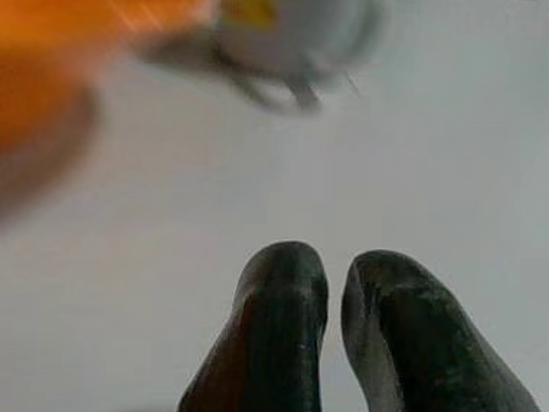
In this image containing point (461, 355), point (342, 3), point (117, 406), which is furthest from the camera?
point (342, 3)

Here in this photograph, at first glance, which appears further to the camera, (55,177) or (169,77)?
(169,77)

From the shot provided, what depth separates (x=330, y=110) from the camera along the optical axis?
0.928 ft

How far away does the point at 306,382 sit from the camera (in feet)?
0.217

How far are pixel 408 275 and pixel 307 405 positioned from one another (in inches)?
1.17

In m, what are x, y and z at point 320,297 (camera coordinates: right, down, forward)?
(0.007, 0.014, 0.088)

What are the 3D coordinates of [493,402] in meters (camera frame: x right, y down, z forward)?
(0.024, 0.022, 0.062)

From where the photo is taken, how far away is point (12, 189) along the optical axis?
17.9 centimetres

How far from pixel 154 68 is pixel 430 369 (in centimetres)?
24.8

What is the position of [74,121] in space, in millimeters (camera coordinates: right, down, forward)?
(-76, -32, 223)

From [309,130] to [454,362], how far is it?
0.661 ft

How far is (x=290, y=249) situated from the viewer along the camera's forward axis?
0.320ft

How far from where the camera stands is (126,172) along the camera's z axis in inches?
7.89

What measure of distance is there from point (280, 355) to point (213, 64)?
0.252 meters

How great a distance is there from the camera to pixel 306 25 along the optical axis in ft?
0.907

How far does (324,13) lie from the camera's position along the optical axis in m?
0.276

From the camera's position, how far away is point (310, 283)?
0.088 metres

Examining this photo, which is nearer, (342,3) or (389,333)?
(389,333)

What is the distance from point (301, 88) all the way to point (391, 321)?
0.231 meters

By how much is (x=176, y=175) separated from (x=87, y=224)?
1.71 inches

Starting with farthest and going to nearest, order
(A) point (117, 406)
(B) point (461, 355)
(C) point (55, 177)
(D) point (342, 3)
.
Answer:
(D) point (342, 3) > (C) point (55, 177) > (A) point (117, 406) > (B) point (461, 355)

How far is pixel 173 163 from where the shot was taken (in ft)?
0.700

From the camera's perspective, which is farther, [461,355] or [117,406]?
[117,406]
